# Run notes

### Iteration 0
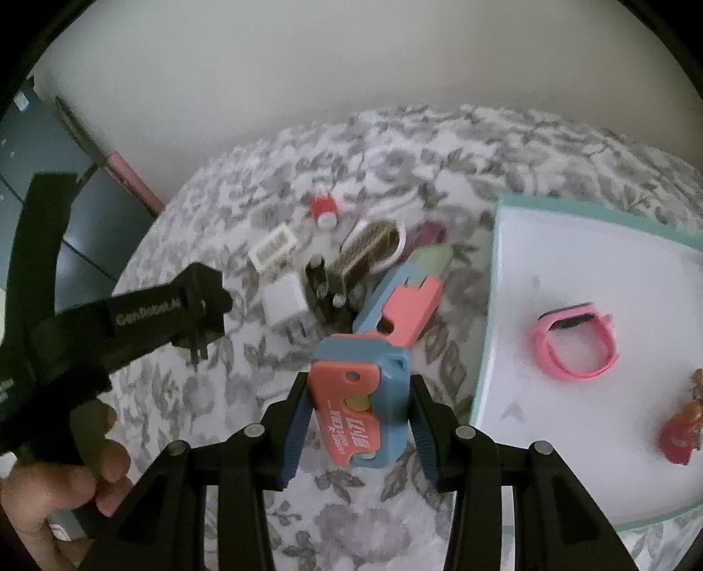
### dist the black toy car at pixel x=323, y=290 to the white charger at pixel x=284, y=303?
~0.039 m


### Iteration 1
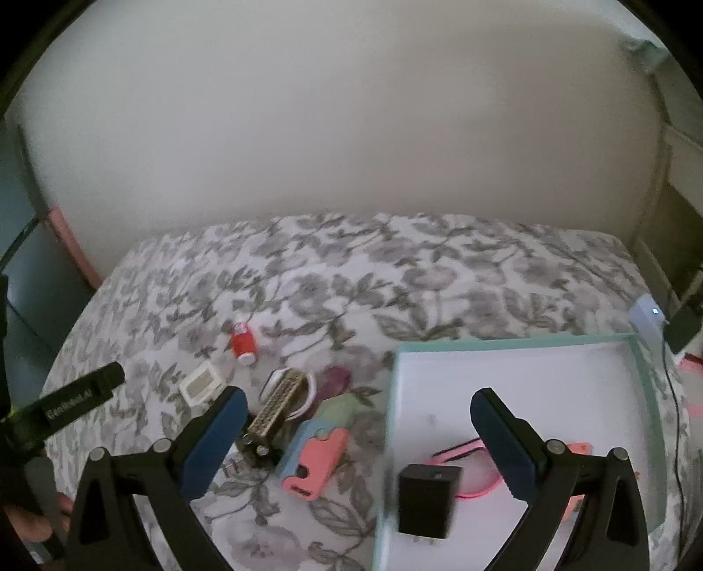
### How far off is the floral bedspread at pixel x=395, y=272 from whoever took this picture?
~0.348 m

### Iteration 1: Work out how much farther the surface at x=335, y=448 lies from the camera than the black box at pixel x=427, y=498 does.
~0.060 m

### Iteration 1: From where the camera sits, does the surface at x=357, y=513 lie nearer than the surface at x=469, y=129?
Yes

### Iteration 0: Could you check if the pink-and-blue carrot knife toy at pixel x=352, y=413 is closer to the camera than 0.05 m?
No

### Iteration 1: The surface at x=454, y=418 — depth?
~0.216 m

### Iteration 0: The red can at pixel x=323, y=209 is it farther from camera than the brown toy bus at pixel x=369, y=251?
Yes

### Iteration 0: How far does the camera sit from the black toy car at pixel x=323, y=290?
~0.202 m

